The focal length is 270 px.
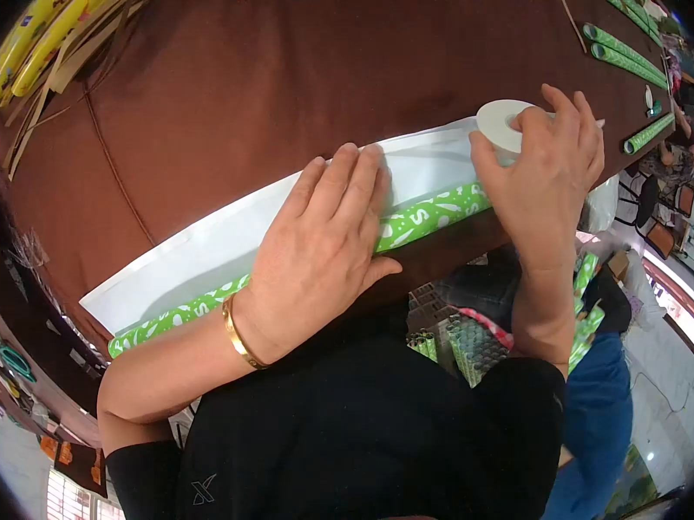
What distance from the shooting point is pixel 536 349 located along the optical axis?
23.0 centimetres

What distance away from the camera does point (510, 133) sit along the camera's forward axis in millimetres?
172

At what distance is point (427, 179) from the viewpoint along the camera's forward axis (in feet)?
0.743

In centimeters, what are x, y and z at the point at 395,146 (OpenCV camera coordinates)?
(4.0, -9.4, 20.5)

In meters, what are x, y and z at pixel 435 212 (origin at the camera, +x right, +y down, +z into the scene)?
(0.076, -0.041, 0.217)

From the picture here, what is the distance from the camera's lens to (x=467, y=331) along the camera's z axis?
0.836 m

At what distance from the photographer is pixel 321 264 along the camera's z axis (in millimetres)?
166

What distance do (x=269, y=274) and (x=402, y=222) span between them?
11.6cm

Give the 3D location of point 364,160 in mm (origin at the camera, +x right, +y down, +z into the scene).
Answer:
(13, -75, 189)

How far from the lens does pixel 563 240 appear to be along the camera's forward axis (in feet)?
0.472

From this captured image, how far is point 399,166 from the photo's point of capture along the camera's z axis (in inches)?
8.53

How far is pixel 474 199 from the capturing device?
0.218 meters

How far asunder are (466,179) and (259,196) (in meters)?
0.189

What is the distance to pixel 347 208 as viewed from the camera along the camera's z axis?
174mm
